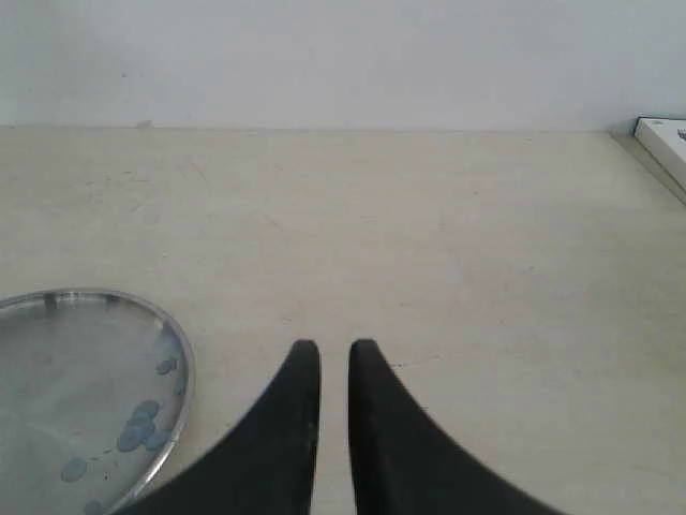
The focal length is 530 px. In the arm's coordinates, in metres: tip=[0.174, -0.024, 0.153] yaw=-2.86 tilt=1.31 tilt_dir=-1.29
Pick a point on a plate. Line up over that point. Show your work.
Plate: pixel (64, 355)
Where the gripper would land: below the image
Error right in the image: about -0.179 m
Error up in the image: about 0.161 m
Image right, in the arm's axes = (cos(yaw), sin(yaw)) = (cos(-2.86), sin(-2.86)) = (-0.961, -0.278)
Image up, in the arm's axes = (-sin(yaw), cos(yaw)) = (0.278, -0.961)
Move = error right * image right + error up * image up = -0.179 * (-0.961, -0.278) + 0.161 * (0.278, -0.961) = (0.217, -0.105) m
Target = tip + move = (0.174, -0.024) + (0.217, -0.105) = (0.391, -0.129) m
Distance to move = sqrt(0.217^2 + (-0.105)^2) = 0.241 m
Lined up to begin with (within 0.02 m)? 0.241 >= 0.02, so no
